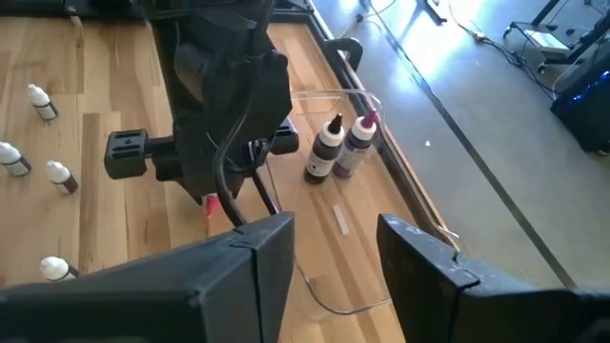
**Which side of the jaws is the purple-tipped bottle @ x=358, y=139 on in the picture, left or right?**
Right.

**Considering only straight-line distance, is the black-tipped bottle @ x=331, y=134 within 40 cm of the gripper's fingertips? Return a boolean.**
True

